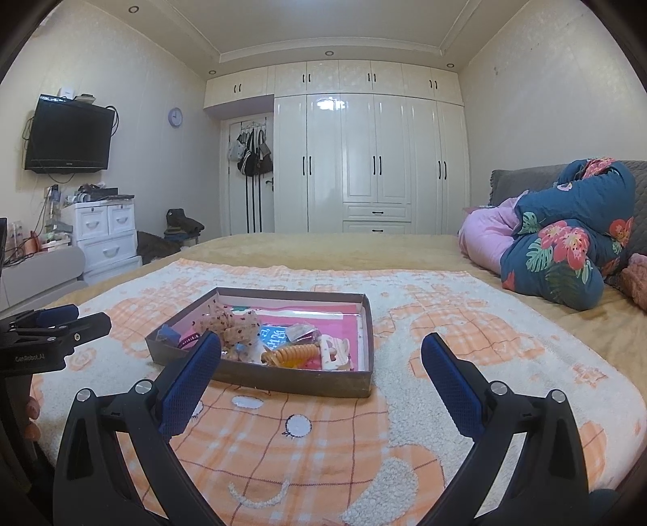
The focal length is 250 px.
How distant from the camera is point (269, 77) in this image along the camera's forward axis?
240.9 cm

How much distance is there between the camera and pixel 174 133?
210.0cm

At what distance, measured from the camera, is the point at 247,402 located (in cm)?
23.0

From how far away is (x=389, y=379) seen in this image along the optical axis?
265mm

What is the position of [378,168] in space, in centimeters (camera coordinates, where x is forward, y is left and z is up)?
(261.1, -65.3, 111.0)

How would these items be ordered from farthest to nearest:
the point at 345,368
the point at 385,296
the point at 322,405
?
the point at 385,296 > the point at 345,368 > the point at 322,405

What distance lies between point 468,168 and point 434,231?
939 mm

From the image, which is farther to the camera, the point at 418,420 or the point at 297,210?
the point at 297,210

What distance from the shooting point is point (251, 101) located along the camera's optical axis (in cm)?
259.7

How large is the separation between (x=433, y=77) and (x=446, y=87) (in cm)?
20.9

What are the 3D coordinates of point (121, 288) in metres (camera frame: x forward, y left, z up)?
(0.524, 0.555, -0.062)

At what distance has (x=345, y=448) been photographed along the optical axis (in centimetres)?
16.8

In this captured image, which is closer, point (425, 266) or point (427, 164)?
point (425, 266)

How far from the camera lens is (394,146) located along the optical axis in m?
2.529

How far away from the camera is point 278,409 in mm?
224

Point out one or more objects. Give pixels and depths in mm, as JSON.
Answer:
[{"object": "white clip", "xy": [336, 352], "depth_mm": 289}]

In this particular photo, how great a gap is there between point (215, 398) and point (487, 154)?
295.8 cm

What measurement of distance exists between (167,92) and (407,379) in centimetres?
306.2
